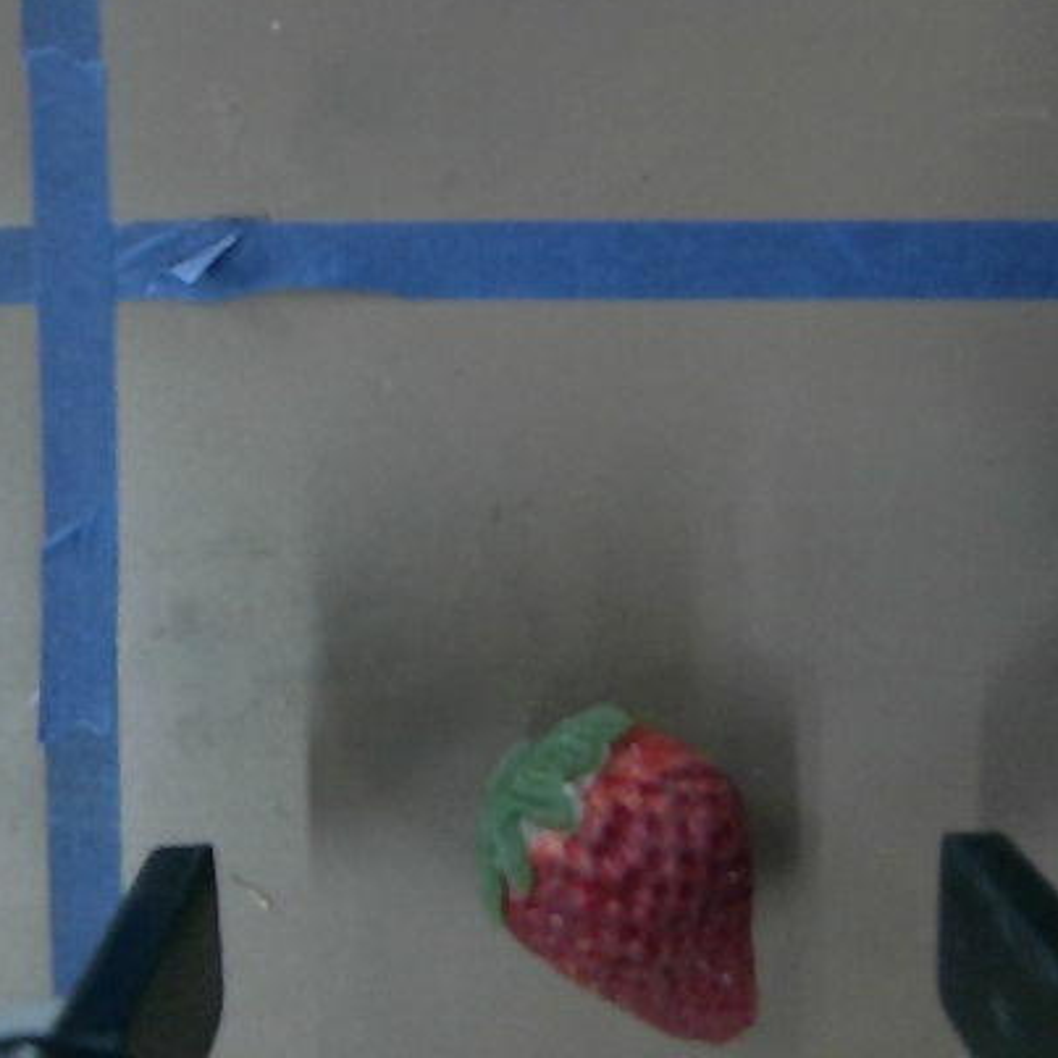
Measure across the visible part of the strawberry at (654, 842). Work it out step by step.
Physical size ≈ 2.9 cm
Edges: (575, 981), (703, 757)
Size in the image = √((703 - 575)² + (981 - 757)²) = 258 px
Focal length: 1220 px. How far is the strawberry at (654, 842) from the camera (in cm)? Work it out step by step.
Distance = focal length × physical size / size in the image = 1220 × 2.9 / 258 = 13.7 cm
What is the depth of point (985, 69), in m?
0.153
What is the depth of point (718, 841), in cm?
13.8
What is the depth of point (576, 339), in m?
0.157
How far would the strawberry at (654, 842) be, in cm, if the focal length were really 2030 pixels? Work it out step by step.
Distance = focal length × physical size / size in the image = 2030 × 2.9 / 258 = 22.8 cm
